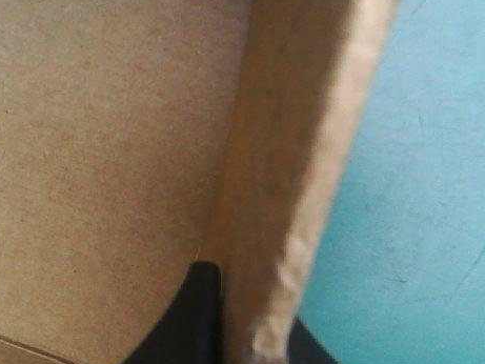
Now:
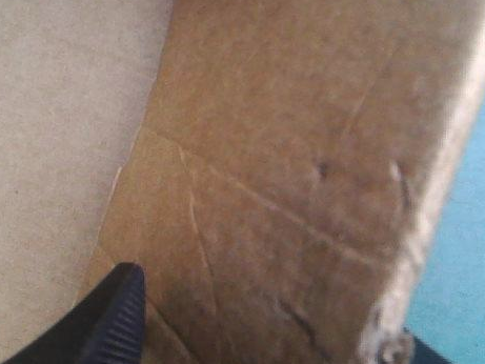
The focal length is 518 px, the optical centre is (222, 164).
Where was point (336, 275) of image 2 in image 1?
moved
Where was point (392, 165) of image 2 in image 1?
moved
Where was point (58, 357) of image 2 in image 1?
on the gripper
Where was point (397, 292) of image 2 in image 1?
moved
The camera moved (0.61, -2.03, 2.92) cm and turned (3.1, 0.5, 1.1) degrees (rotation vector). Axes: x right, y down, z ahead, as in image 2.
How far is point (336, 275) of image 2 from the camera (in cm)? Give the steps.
In image 1: it moved, so can't triangulate
Depth by eye ≈ 7.9 cm
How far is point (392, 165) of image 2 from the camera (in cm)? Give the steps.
In image 1: it moved, so can't triangulate
Depth by eye ≈ 7.4 cm
